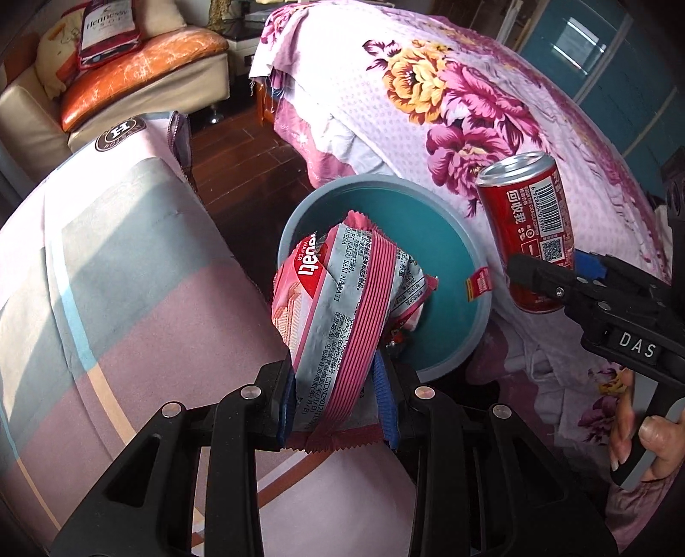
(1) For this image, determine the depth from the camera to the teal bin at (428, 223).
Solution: 32.5 cm
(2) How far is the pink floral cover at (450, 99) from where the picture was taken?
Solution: 25.9 cm
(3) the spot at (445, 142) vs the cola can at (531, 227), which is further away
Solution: the spot at (445, 142)
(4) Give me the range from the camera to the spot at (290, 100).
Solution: 48.8 cm
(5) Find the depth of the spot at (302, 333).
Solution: 9.9 cm
